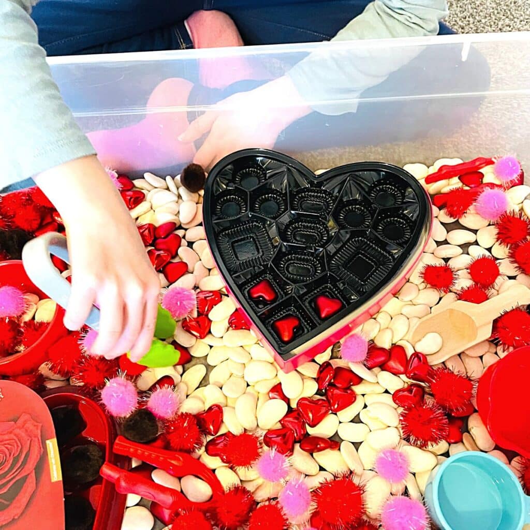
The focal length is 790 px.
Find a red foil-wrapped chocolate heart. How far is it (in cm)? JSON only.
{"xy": [339, 398], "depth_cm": 65.3}
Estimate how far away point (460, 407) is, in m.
0.642
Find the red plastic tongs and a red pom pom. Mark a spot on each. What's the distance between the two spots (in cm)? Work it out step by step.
Red plastic tongs: at (157, 490), depth ≈ 61.2 cm
Red pom pom: at (424, 424), depth ≈ 63.1 cm
Offset in the image plane ≈ 21.6 cm
Depth offset = 63.1 - 61.2 = 1.9 cm
Distance = √(offset in the image plane² + depth offset²) = √(21.6² + 1.9²) = 21.7 cm
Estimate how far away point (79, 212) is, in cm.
50.3
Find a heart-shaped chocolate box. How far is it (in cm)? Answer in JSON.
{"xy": [311, 244], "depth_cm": 68.6}
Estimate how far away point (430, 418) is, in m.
0.634
